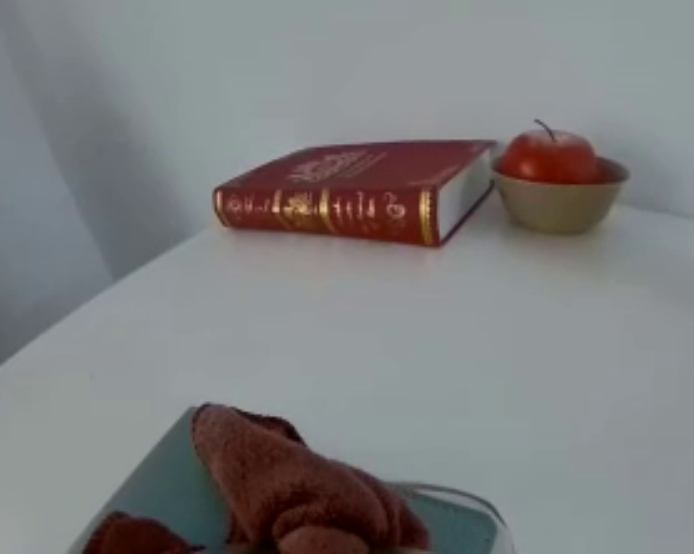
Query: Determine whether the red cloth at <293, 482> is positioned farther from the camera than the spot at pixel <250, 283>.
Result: no
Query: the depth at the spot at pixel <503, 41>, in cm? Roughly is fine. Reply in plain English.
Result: The depth of the spot at pixel <503, 41> is 35 cm.
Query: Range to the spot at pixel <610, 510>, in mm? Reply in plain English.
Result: In this image, the depth of the spot at pixel <610, 510> is roughly 107 mm.
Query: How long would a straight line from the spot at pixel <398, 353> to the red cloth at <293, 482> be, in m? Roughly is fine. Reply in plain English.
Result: The vector from the spot at pixel <398, 353> to the red cloth at <293, 482> has a length of 0.12 m.
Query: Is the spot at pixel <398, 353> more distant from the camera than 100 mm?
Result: yes
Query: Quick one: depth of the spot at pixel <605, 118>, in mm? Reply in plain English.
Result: The spot at pixel <605, 118> appears at a camera distance of 329 mm.
